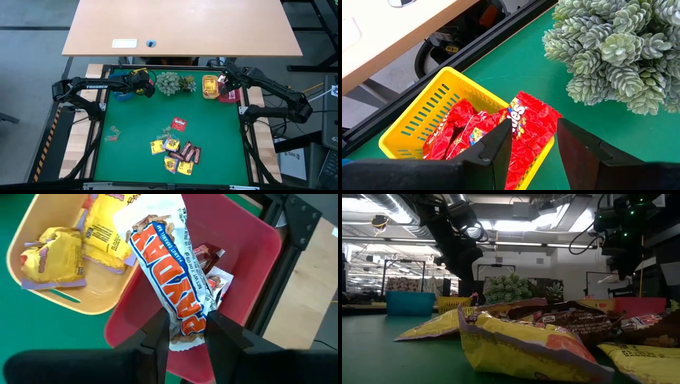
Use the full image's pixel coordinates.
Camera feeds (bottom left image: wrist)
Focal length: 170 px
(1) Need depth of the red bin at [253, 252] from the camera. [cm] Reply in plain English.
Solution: The estimated depth of the red bin at [253, 252] from the camera is 21.9 cm.
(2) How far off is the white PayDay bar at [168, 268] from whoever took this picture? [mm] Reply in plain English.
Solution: In this image, the depth of the white PayDay bar at [168, 268] is roughly 96 mm.
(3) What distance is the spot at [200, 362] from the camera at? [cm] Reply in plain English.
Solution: Measured from the camera, the spot at [200, 362] is 20.5 cm away.
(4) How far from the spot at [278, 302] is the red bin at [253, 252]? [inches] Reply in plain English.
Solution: Going straight from the red bin at [253, 252] to the spot at [278, 302] covers 4.1 in.
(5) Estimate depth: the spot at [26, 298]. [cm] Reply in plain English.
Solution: From where the picture was taken, the spot at [26, 298] is about 20.6 cm away.
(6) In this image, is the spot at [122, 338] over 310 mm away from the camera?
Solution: nope
